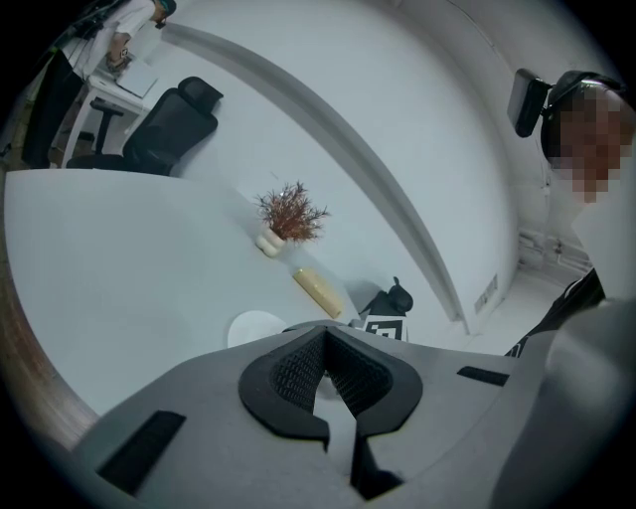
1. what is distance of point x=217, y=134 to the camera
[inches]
27.6 inches
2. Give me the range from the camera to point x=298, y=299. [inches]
17.4 inches
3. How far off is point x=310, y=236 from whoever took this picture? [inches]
20.7 inches
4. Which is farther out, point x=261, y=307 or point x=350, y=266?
Point x=350, y=266
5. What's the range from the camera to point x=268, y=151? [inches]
31.4 inches
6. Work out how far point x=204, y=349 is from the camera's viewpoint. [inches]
5.6 inches
